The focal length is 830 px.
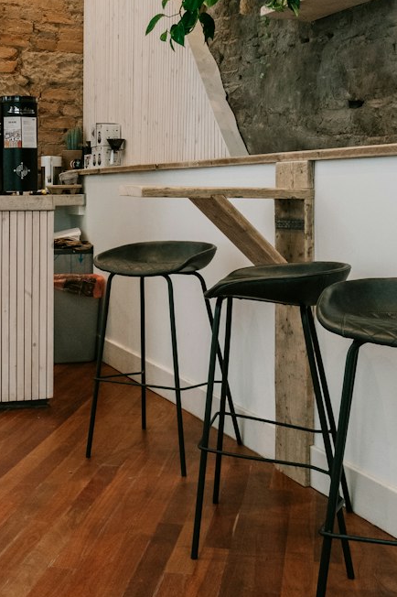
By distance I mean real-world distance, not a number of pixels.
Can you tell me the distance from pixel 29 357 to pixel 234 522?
5.06 ft

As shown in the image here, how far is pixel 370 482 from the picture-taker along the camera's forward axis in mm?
2799

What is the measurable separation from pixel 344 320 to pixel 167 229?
245 cm

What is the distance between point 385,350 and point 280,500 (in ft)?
2.14

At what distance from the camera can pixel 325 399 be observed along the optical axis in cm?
266

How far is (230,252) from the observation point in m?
3.65

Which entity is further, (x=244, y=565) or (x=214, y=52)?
(x=214, y=52)

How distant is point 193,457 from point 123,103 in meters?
2.93

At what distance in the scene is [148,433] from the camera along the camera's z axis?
369 centimetres

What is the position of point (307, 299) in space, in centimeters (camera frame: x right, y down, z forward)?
(31, 0, 246)

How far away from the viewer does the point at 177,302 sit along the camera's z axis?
13.6ft

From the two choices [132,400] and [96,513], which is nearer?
[96,513]

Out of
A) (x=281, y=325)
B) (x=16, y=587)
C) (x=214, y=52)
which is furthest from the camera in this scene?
(x=214, y=52)

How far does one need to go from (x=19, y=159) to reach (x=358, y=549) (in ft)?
7.62

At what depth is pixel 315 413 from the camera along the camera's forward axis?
3068 millimetres

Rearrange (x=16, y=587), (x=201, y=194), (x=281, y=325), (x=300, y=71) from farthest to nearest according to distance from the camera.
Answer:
(x=300, y=71)
(x=281, y=325)
(x=201, y=194)
(x=16, y=587)

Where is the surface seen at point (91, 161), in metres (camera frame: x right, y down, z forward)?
(-0.75, -0.97, 5.76)

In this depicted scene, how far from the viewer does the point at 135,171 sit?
4626mm

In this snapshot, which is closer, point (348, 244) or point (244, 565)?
point (244, 565)

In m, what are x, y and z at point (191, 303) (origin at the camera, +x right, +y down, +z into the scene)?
(-0.04, 0.02, 4.00)

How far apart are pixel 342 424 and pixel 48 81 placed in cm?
505

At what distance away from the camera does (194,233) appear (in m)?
4.01

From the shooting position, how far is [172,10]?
4.65 m
